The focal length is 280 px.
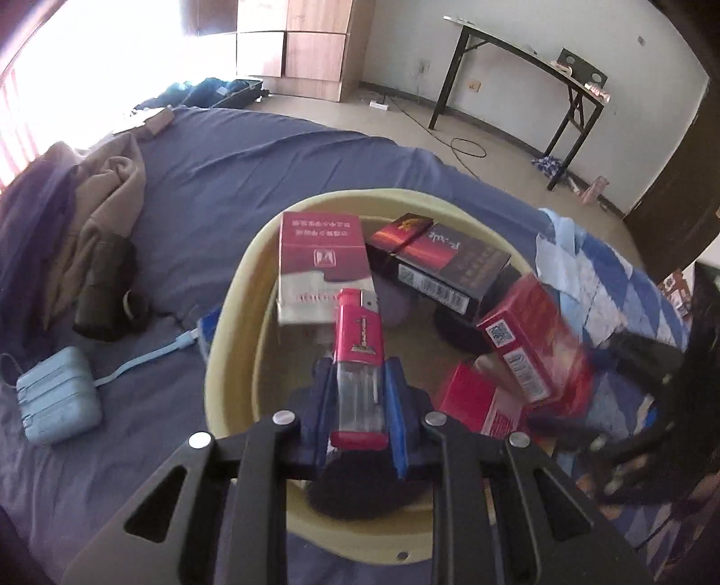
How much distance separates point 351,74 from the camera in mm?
1343

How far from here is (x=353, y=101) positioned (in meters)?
1.44

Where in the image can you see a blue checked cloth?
[598, 279]

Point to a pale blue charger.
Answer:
(58,396)

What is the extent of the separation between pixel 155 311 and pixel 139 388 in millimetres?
64

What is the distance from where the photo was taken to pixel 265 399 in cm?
14.8

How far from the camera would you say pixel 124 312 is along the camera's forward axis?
6.16 inches

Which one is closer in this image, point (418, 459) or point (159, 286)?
point (418, 459)

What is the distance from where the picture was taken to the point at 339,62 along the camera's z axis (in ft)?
3.75

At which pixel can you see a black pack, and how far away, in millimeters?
(441, 265), 161 millimeters

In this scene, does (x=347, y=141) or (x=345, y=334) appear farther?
(x=347, y=141)

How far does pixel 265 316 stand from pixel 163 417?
0.350 feet

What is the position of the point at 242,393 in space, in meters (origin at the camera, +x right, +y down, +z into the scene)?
(-0.064, 0.053, 0.138)

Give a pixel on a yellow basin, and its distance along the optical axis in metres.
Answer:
[225,324], 0.147 metres

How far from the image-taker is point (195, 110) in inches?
12.06

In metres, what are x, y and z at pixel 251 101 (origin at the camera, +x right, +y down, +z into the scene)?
(-0.636, -1.165, 1.252)

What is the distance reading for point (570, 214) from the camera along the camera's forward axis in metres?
1.36

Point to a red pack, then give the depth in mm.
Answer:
(477, 405), 147 mm

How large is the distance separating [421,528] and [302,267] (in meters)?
0.17

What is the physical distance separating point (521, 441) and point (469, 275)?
10.6 cm

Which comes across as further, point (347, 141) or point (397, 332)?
point (347, 141)

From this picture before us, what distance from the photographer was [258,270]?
0.553ft

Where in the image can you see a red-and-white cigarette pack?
(319, 256)
